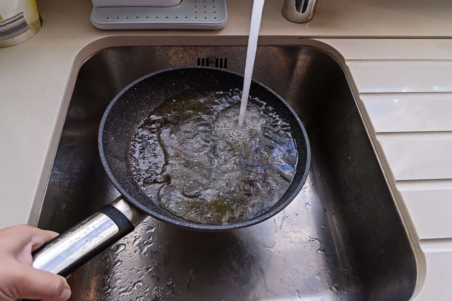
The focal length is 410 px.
What would you say the width of the pan rim is? 27.0 centimeters.
How broad is the black frying pan? 22.4 centimeters.
what is distance of the black frying pan to the camera 56.9 centimeters.
